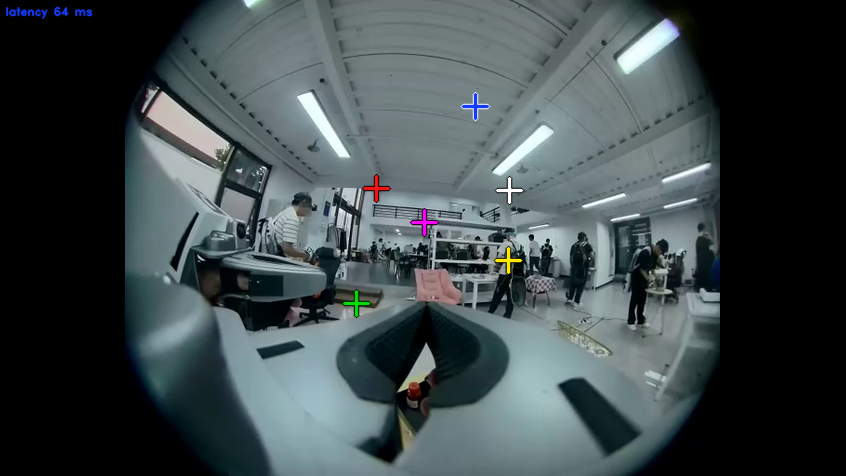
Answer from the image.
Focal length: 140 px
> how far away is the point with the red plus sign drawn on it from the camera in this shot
around 11.1 feet
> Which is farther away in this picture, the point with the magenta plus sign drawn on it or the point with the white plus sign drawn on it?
the point with the magenta plus sign drawn on it
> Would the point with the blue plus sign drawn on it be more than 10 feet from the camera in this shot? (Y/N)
N
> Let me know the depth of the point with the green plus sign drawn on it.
around 7.9 feet
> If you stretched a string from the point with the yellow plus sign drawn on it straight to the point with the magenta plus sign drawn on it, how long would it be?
around 11.2 feet
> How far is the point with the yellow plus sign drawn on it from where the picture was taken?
around 6.6 feet
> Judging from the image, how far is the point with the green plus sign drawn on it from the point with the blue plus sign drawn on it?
around 12.0 feet
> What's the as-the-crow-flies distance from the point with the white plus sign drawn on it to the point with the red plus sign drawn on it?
around 11.4 feet
